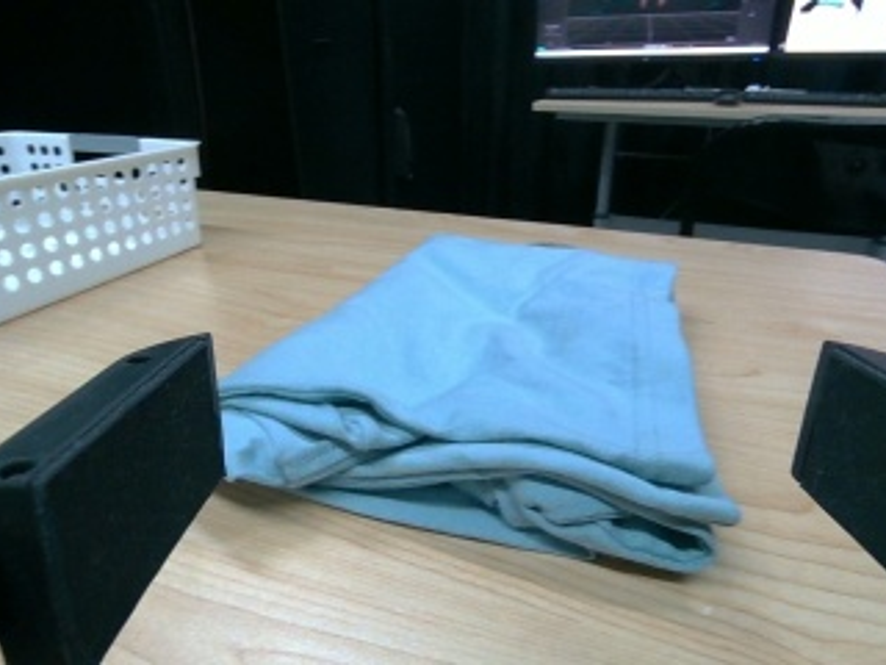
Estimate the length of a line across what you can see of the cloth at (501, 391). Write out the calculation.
Physical size ≈ 16.8 cm
Edge pixels: (254, 354), (698, 421)
Apparent size = √((698 − 254)² + (421 − 354)²) = 449 px
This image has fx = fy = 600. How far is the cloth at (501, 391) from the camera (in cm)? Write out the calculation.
Distance = focal length × physical size / apparent size = 600 × 16.8 / 449 = 22.4 cm
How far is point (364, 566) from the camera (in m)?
0.19
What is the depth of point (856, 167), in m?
0.80
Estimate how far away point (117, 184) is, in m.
0.41
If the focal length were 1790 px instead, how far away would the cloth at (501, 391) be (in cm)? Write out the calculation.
Distance = focal length × physical size / apparent size = 1790 × 16.8 / 449 = 67.0 cm
